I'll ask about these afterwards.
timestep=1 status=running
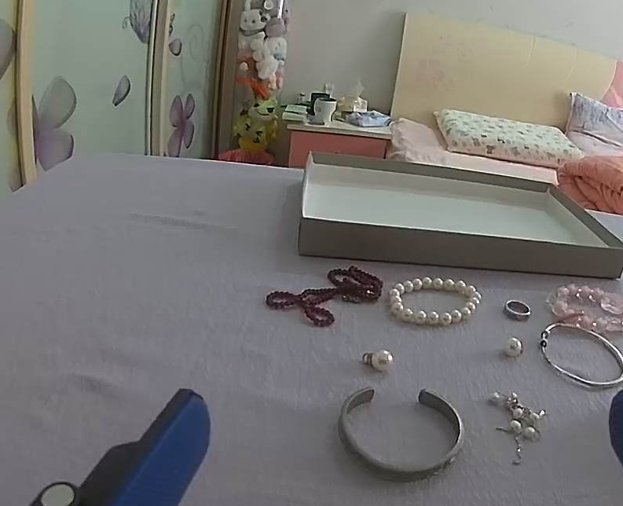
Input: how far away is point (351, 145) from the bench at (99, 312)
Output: 191.1cm
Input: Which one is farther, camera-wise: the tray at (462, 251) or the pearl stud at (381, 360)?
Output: the tray
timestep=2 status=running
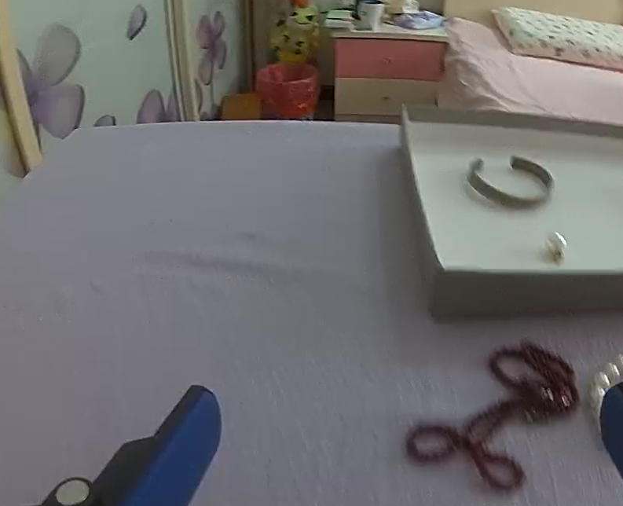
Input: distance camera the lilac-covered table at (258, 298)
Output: 26.8cm
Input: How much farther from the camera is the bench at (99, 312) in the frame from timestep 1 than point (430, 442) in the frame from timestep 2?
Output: 13.1cm
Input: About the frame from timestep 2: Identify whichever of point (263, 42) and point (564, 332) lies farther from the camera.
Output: point (263, 42)
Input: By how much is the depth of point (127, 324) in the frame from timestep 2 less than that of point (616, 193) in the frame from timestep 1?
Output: 102.8cm
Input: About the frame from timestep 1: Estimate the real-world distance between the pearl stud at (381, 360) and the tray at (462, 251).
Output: 16.4cm
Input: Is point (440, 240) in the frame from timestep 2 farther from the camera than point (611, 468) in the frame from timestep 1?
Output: yes
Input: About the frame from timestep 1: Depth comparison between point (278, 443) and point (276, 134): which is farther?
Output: point (276, 134)
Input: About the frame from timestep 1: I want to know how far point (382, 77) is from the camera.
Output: 231.7cm
